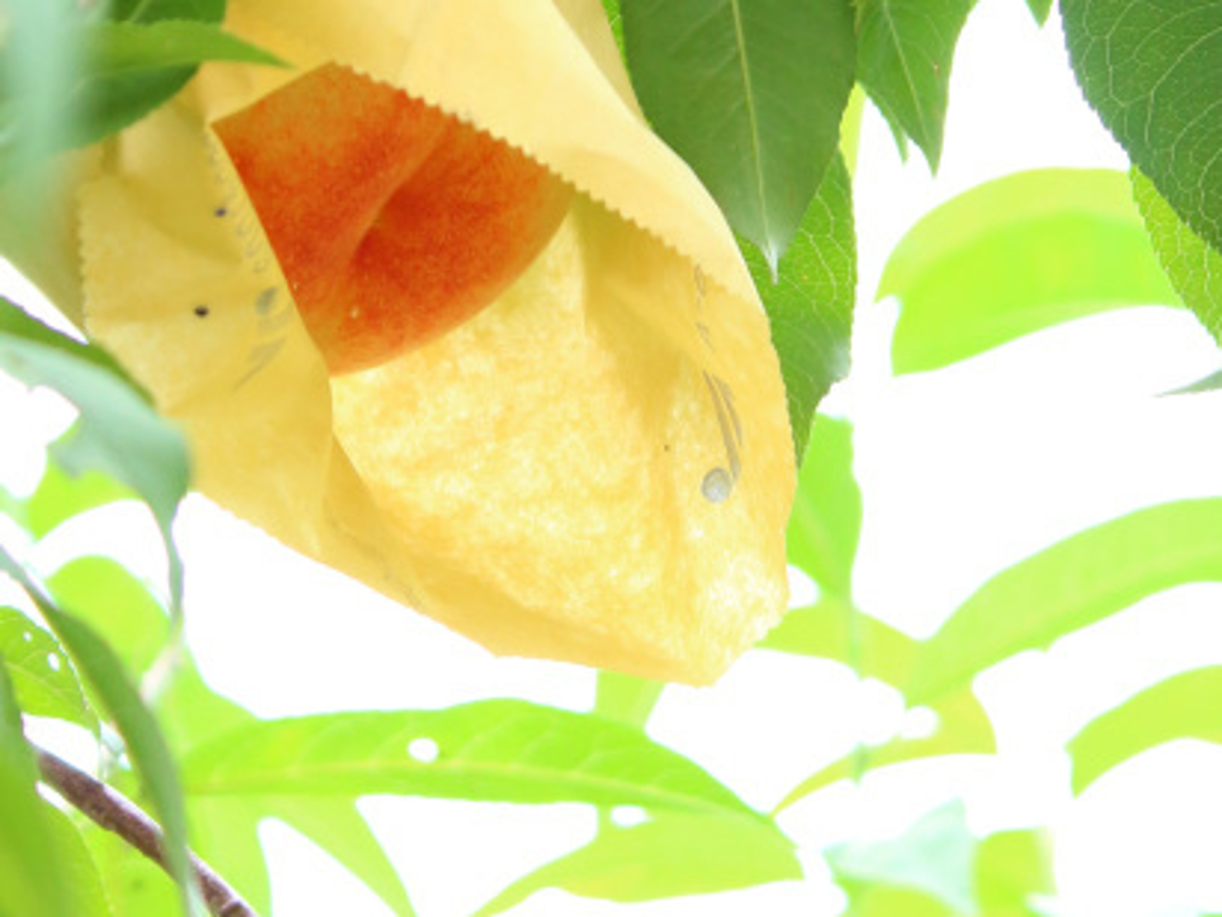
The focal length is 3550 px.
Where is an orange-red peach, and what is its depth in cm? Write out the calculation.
Pixel: (387, 209)
Opposite edges: (218, 123), (514, 280)
Apparent size = √((514 − 218)² + (280 − 123)²) = 335 px
Real size ≈ 5.2 cm
Depth = focal length × real size / apparent size = 3550 × 5.2 / 335 = 55.1 cm
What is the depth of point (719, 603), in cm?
56.8
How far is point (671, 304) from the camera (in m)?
0.559
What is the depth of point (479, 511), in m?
0.576
